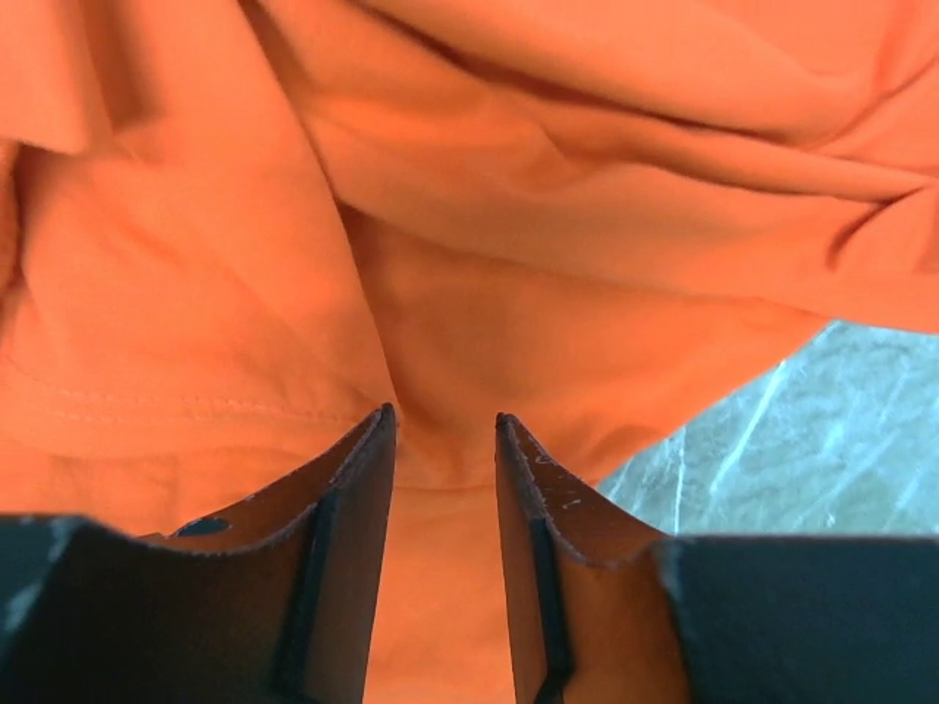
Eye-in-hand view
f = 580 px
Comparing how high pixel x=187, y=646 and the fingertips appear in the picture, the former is lower.
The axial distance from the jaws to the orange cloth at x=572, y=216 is 1.9 in.
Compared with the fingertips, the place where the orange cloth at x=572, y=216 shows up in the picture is higher.
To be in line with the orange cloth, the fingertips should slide 1.3 in right.
